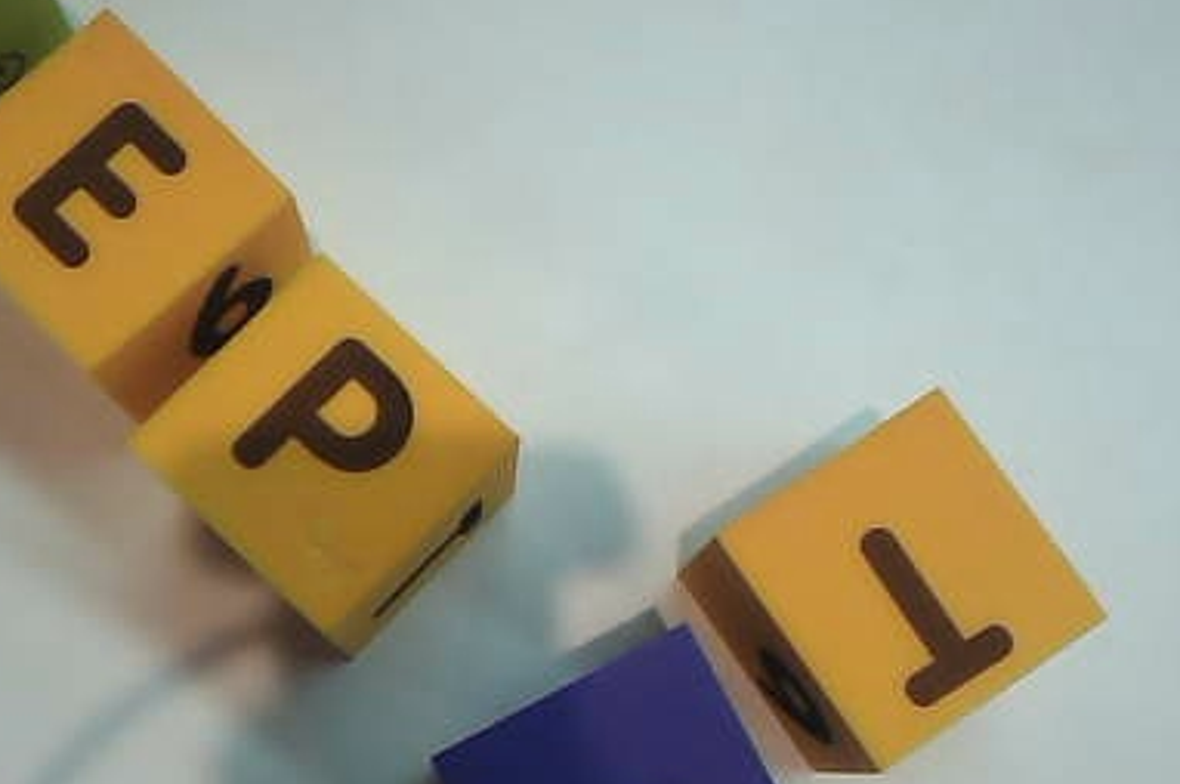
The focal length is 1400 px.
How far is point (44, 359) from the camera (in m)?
0.30
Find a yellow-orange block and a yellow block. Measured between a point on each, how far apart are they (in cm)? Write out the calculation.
Yellow-orange block: at (325, 446), depth ~ 24.9 cm
Yellow block: at (897, 584), depth ~ 24.8 cm
Gap in the image plane ~ 10.4 cm
Depth gap = 24.9 - 24.8 = 0.1 cm
Distance = sqrt(gap in the image plane**2 + depth gap**2) = sqrt(10.4**2 + 0.1**2) = 10.4 cm
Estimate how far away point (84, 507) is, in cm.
29.6
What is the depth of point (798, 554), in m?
0.25
